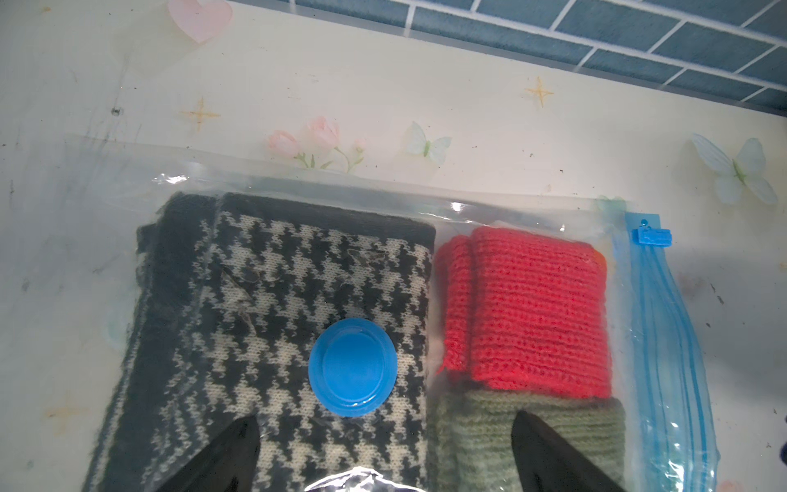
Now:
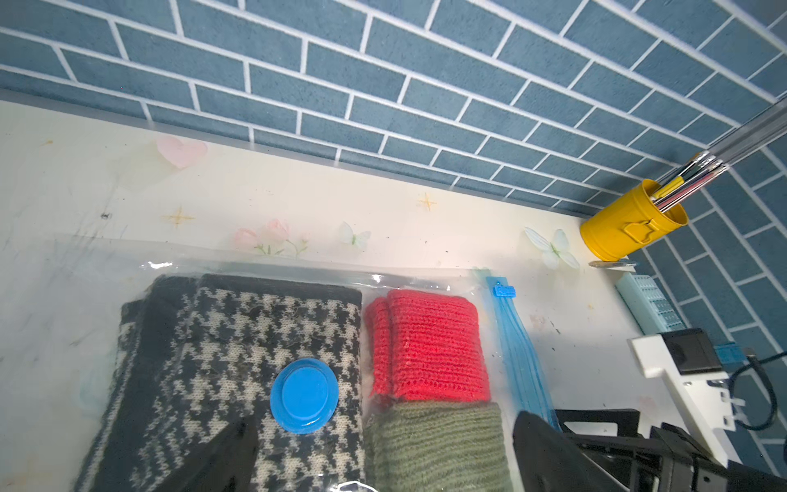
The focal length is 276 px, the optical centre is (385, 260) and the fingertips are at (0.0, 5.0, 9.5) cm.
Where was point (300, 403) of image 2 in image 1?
[346, 375]
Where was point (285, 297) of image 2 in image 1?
[329, 230]
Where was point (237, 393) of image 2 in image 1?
[268, 354]
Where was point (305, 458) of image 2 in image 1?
[352, 446]
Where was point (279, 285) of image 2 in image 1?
[323, 212]
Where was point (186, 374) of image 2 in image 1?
[206, 327]
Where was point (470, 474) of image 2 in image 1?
out of view
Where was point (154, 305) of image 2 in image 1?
[167, 232]
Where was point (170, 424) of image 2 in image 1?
[190, 386]
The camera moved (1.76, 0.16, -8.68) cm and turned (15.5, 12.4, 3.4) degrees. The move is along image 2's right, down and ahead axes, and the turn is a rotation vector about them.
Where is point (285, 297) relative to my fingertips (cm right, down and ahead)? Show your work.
Same point in image 1: (329, 230)
Lens distortion: small
Corrected for the turn = (329, 230) rotated by (-15.5, -12.4, -3.4) degrees = (262, 312)
Disparity in x = 262 - 285 = -23 px
Pixels from centre = 262 - 385 = -123 px
Depth = (focal length * move right - pixels from centre * move ahead) / disparity = (276 * 1.76 - (-123) * (-8.68)) / (-23) = (485.76 - 1067.64) / (-23) = -581.88 / (-23) = 25.3 cm
Right of the camera: about -9.2 cm
Down from the camera: about 3.1 cm
Offset = (right, down, depth) - fingertips = (-9.2, 3.1, 25.3) - (0.0, 5.0, 9.5) = (-9.2, -1.9, 15.8) cm
Between the fingers? no
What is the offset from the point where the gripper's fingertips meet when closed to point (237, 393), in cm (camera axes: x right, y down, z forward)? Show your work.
Same point in image 1: (268, 354)
Lens distortion: small
Corrected for the turn = (268, 354) rotated by (-15.5, -12.4, -3.4) degrees = (171, 482)
Disparity in y = 482 - 393 = 89 px
Pixels from centre = 482 - 260 = 222 px
Depth = (focal length * move down - pixels from centre * move ahead) / disparity = (276 * 0.16 - 222 * (-8.68)) / 89 = (44.16 - (-1926.96)) / 89 = 1971.12 / 89 = 22.1 cm
Right of the camera: about -11.9 cm
Down from the camera: about 9.9 cm
Offset = (right, down, depth) - fingertips = (-11.9, 9.9, 22.1) - (0.0, 5.0, 9.5) = (-11.9, 4.9, 12.6) cm
Between the fingers? no
